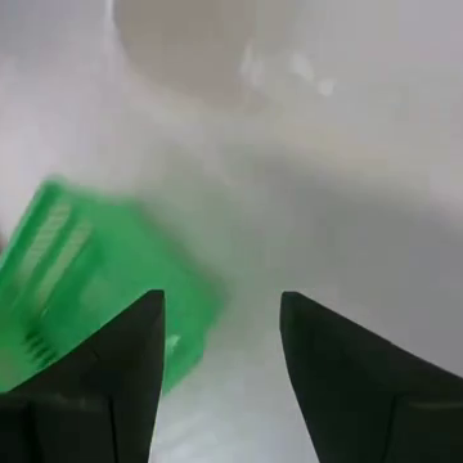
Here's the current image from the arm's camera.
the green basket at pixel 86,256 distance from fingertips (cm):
18
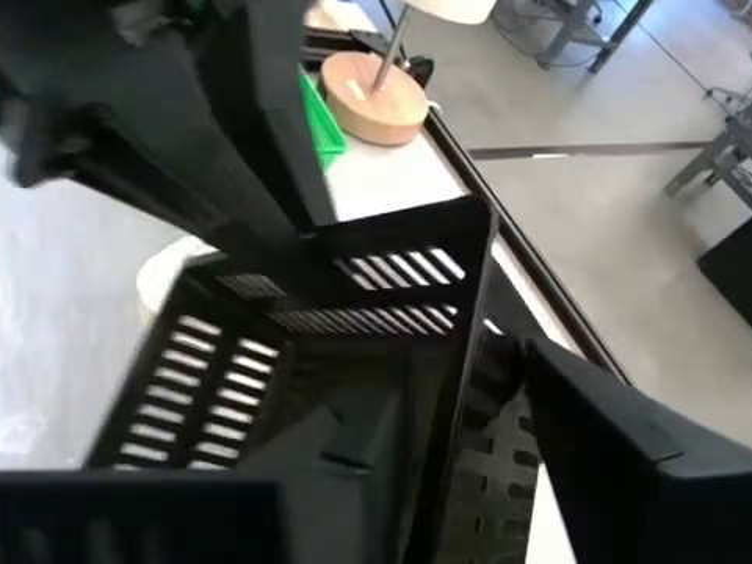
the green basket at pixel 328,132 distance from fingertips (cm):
44
